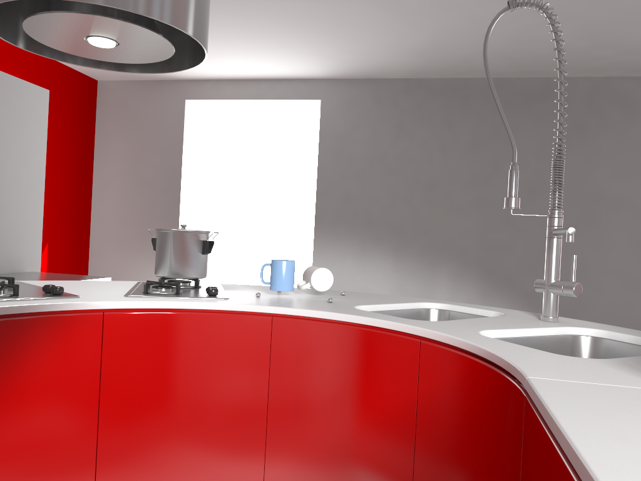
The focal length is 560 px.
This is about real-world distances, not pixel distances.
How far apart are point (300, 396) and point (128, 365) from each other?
18.8 inches

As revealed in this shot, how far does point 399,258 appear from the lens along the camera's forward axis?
5165 millimetres

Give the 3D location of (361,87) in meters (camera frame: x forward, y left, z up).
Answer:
(5.25, -0.39, 1.44)

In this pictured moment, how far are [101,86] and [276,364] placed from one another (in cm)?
515

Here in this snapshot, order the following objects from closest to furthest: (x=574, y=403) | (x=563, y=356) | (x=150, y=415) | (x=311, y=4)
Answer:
(x=574, y=403) → (x=563, y=356) → (x=150, y=415) → (x=311, y=4)

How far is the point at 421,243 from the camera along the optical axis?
202 inches

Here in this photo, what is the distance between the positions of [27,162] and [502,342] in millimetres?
4380

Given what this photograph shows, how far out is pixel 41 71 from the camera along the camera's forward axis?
4.99 meters

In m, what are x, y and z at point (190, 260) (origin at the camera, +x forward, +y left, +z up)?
(1.87, 0.44, -0.07)

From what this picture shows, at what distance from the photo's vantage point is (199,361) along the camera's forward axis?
1.57 m

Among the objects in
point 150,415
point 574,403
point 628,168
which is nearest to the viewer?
point 574,403

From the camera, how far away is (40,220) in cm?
465

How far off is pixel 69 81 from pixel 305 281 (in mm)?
4525

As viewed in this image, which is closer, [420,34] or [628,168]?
[420,34]

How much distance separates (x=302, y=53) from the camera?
462 centimetres

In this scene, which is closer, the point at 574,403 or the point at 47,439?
the point at 574,403

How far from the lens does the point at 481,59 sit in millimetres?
4525

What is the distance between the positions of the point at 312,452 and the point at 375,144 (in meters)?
4.02

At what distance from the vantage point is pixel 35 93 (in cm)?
452

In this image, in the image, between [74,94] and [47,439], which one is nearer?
[47,439]

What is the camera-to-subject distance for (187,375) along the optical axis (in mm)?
1570

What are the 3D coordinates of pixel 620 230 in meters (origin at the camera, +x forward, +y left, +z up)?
(4.78, -2.59, 0.09)

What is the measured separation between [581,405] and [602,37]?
13.1 ft
